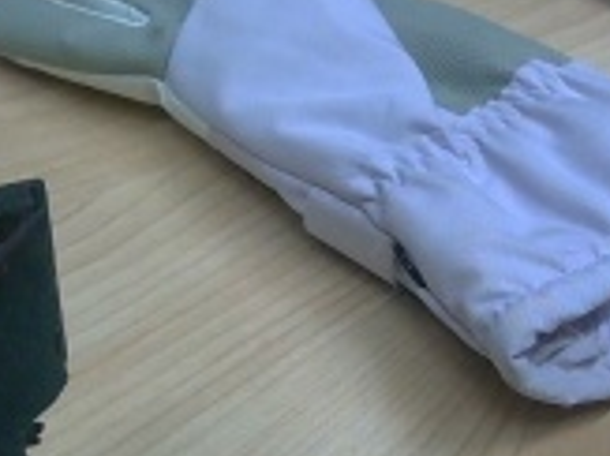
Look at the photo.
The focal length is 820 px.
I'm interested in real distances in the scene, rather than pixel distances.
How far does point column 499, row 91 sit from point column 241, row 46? About 6.8 centimeters.
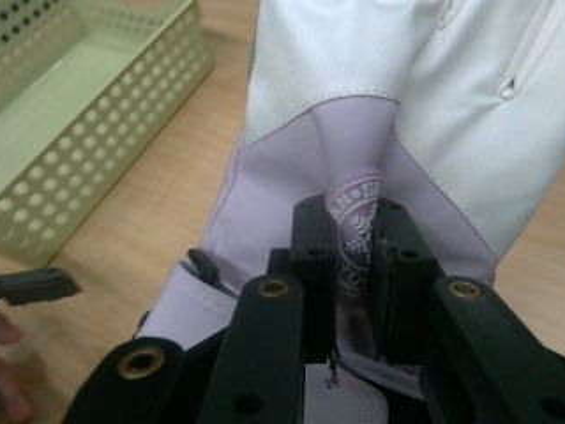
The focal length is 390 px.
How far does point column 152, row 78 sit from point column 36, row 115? About 16.9 centimeters.
